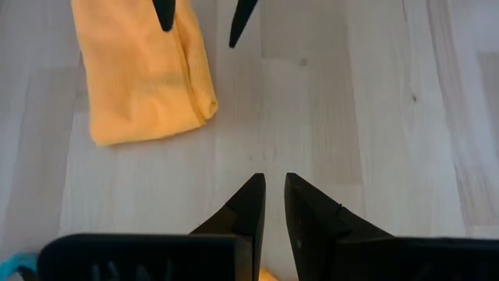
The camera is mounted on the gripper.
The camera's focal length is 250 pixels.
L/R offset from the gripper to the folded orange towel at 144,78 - left: 11 centimeters
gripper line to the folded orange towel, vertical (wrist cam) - up: 3 centimeters
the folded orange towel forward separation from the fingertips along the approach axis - 14 centimeters
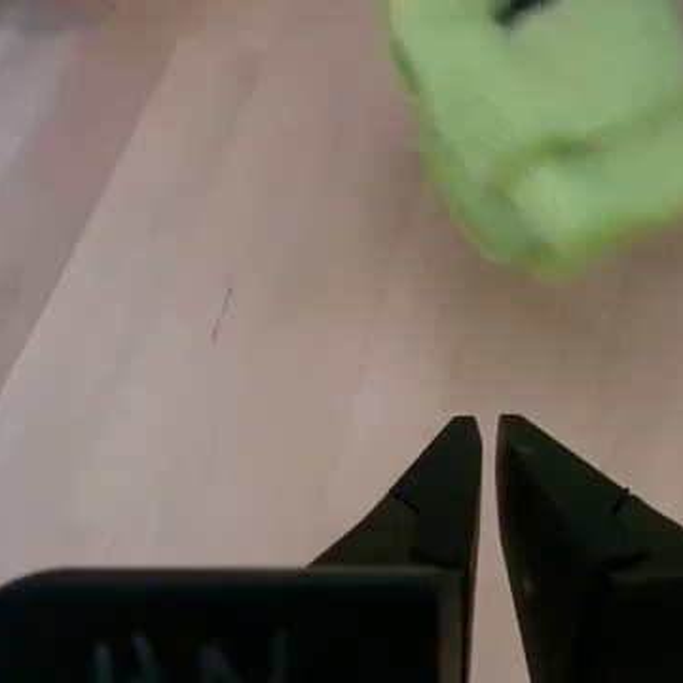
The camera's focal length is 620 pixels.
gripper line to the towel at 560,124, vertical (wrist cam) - up: 6 centimeters
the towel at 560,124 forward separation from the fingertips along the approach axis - 8 centimeters
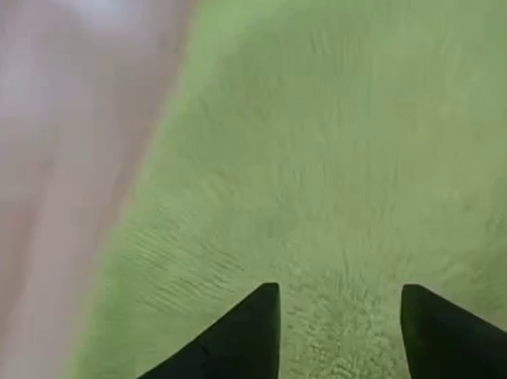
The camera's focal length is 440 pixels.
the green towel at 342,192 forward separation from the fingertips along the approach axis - 6 centimeters
